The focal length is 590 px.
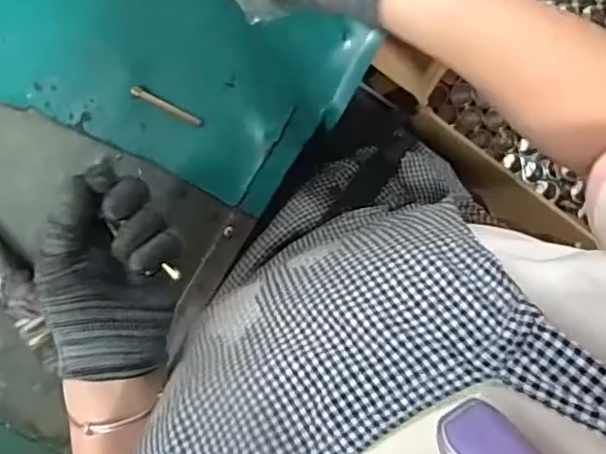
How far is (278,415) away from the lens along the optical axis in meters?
0.259

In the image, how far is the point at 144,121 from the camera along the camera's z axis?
0.462m

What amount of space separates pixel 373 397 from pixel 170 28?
32.3 cm

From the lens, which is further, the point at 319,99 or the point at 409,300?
the point at 319,99

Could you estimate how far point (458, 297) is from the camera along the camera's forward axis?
9.74 inches

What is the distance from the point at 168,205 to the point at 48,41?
155mm

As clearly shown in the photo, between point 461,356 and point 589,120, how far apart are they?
0.679ft

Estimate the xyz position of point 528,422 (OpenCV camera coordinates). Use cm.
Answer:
(8.0, 6.9, 21.0)

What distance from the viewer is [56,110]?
460 mm

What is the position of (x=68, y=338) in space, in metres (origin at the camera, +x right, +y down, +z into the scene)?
(-0.137, 0.065, 0.348)

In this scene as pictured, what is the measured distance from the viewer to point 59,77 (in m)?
0.456

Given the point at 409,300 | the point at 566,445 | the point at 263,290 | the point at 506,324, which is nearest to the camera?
the point at 566,445

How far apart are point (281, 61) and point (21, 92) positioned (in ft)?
0.670

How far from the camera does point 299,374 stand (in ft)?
0.870

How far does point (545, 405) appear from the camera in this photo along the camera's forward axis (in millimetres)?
211

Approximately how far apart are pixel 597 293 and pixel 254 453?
156 mm

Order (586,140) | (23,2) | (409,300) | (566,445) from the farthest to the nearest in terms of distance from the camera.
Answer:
(23,2) → (586,140) → (409,300) → (566,445)

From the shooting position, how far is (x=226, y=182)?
470 mm

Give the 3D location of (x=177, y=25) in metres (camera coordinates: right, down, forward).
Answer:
(-0.095, -0.152, 0.440)

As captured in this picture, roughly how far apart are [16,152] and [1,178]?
0.97 inches

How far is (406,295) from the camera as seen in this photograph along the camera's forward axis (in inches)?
10.17

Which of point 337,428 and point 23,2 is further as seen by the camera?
point 23,2
